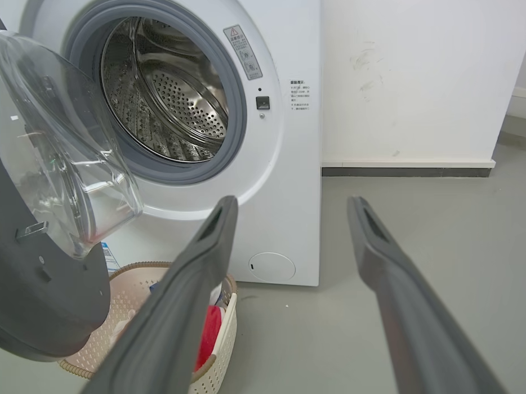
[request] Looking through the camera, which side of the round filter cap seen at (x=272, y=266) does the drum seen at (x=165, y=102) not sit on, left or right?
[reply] right
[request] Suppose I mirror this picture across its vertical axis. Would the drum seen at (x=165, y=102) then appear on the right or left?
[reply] right
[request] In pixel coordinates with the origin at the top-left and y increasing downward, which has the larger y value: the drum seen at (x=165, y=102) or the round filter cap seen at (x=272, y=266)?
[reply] the round filter cap
